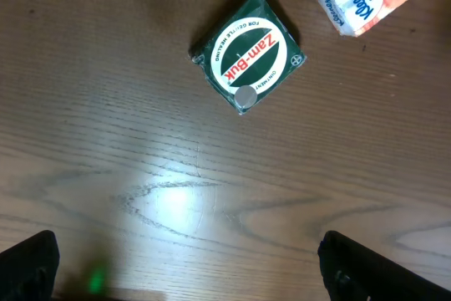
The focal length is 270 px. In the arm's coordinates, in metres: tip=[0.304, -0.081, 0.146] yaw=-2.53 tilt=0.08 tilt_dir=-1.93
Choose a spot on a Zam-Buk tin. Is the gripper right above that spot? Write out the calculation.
Zam-Buk tin: pixel (249, 52)
Where the gripper would land: (175, 117)
Error right in the image: about 0.053 m
Error up in the image: about 0.056 m
Image right, in the arm's axes = (cos(yaw), sin(yaw)) = (cos(-2.53), sin(-2.53)) = (-0.819, -0.574)
Image up, in the arm's axes = (-sin(yaw), cos(yaw)) = (0.574, -0.819)
Move = error right * image right + error up * image up = 0.053 * (-0.819, -0.574) + 0.056 * (0.574, -0.819) = (-0.011, -0.076) m
New position = tip + move = (0.304, -0.081) + (-0.011, -0.076) = (0.293, -0.157) m
Distance to move = sqrt((-0.011)^2 + (-0.076)^2) = 0.077 m
Lined up (within 0.02 m)? 0.077 >= 0.02, so no
